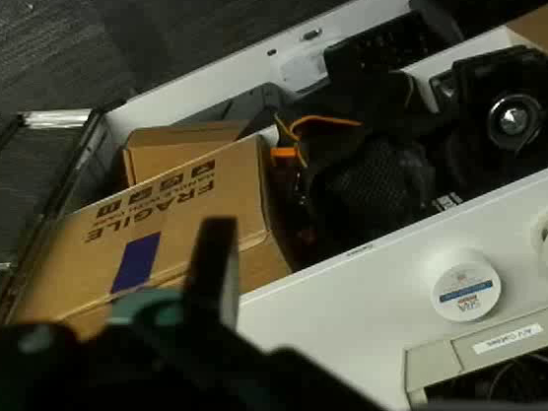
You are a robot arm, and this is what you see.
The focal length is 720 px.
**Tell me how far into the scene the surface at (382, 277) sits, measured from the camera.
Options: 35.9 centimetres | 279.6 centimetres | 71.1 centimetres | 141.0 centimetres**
71.1 centimetres

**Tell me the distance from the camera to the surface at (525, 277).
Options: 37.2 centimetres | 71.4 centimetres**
71.4 centimetres

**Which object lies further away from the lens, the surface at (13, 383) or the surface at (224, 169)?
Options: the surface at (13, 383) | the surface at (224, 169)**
the surface at (224, 169)

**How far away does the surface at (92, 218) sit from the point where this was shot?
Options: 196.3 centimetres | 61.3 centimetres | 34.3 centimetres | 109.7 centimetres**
109.7 centimetres

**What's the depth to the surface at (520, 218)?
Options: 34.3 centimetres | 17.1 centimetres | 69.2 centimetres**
69.2 centimetres

